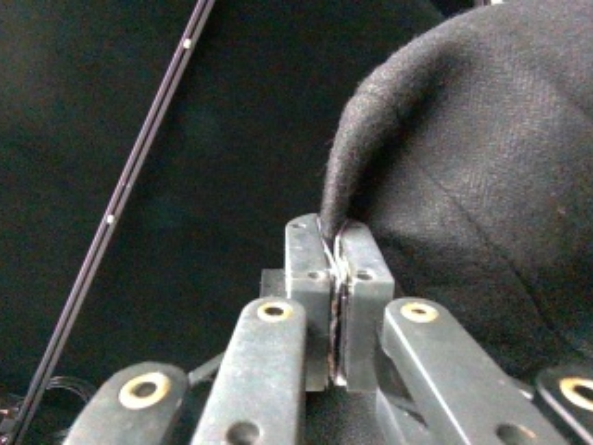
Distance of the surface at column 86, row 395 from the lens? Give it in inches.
47.9

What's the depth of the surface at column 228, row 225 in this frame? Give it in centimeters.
121.1

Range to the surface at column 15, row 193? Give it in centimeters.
101.9

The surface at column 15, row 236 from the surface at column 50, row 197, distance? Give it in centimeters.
14.1

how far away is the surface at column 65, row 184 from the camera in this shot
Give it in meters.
1.046

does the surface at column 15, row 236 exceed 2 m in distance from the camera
Nope.

